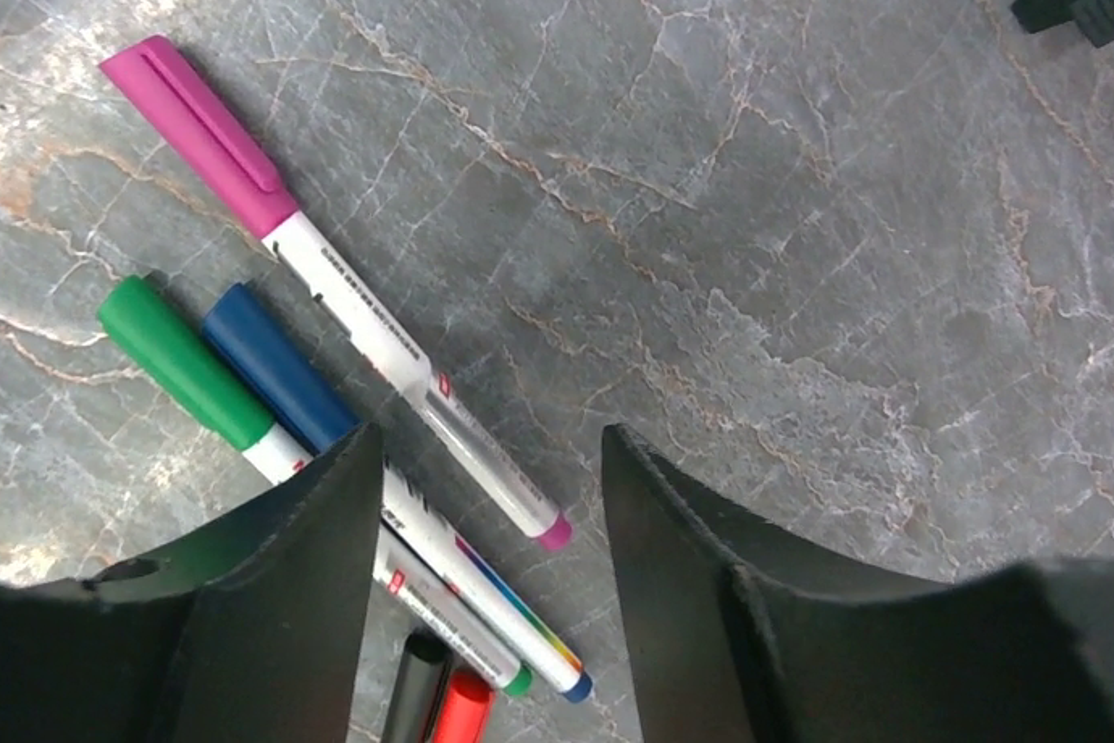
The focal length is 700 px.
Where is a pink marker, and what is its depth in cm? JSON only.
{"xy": [302, 244], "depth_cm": 13.8}
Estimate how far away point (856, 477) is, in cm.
19.0
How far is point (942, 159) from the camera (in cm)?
16.3
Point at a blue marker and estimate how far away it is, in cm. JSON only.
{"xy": [278, 364], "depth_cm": 14.4}
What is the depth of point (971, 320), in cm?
17.9
